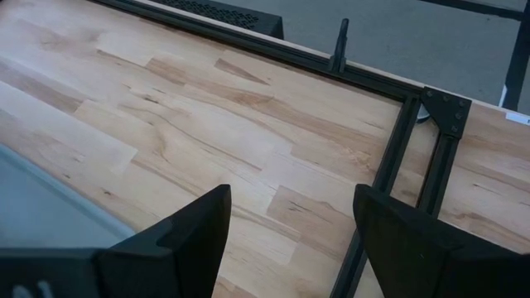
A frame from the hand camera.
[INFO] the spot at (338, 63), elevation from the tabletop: 2.7 centimeters
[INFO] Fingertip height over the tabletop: 23.5 centimeters
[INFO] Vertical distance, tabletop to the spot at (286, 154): 0.0 centimeters
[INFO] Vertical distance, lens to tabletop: 34.3 centimeters
